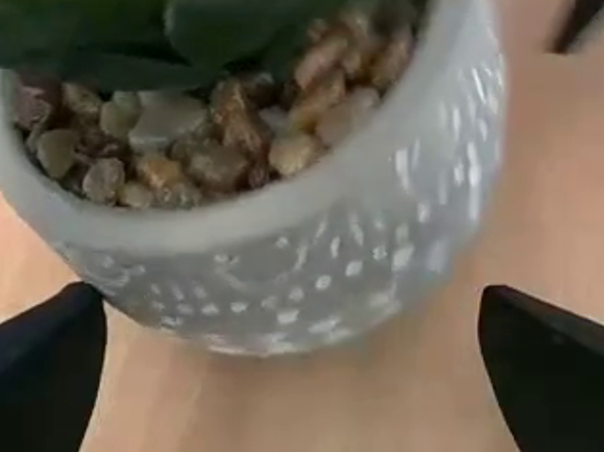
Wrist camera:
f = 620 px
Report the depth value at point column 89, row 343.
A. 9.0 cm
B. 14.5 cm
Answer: A
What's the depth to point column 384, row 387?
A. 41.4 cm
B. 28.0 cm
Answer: B
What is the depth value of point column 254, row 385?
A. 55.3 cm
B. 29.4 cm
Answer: B
